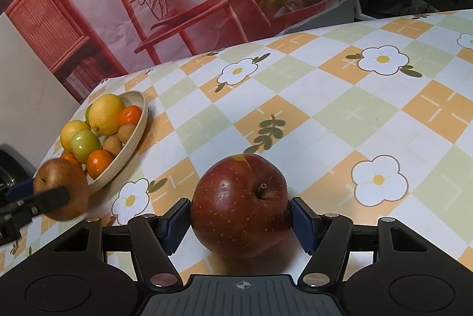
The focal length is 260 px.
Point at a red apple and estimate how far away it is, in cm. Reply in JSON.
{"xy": [239, 206], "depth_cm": 11.8}
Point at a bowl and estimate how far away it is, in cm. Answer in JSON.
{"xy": [131, 98], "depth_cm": 37.4}
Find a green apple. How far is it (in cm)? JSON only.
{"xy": [85, 142], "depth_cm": 30.6}
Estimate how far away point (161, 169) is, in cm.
26.7
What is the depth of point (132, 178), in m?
0.280
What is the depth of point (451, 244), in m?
0.107
